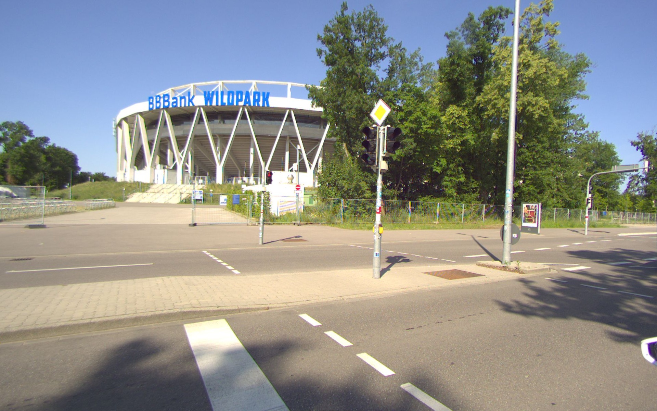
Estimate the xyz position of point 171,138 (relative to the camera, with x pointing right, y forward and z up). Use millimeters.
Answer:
(-36336, 76580, 15133)

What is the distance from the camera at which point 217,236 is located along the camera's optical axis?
604 inches

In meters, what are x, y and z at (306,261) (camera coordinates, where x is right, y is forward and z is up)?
(-0.66, 9.20, -1.40)

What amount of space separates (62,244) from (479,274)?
13.6 metres

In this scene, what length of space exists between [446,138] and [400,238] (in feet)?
59.8

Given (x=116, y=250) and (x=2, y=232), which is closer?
(x=116, y=250)

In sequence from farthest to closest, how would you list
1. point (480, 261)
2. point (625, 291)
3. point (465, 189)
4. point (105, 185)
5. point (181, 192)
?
point (105, 185)
point (181, 192)
point (465, 189)
point (480, 261)
point (625, 291)

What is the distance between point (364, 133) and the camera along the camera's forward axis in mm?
7193

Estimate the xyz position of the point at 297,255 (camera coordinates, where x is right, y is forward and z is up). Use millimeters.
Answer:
(-1018, 10308, -1399)

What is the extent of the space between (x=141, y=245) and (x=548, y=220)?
3930 centimetres

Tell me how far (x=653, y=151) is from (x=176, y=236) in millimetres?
101906

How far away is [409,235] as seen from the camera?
18.9 m

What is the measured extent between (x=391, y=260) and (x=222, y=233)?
10017 millimetres

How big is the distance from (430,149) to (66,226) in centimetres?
2764

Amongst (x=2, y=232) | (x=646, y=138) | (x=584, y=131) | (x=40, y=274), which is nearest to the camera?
(x=40, y=274)

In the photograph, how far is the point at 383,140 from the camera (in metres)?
7.11

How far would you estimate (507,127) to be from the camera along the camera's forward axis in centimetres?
915

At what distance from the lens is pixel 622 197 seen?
7794 cm

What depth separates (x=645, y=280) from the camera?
761 centimetres

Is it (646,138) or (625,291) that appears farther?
(646,138)

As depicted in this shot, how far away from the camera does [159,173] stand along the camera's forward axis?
3138 inches

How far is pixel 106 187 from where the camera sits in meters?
68.5

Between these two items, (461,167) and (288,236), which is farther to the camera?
(461,167)
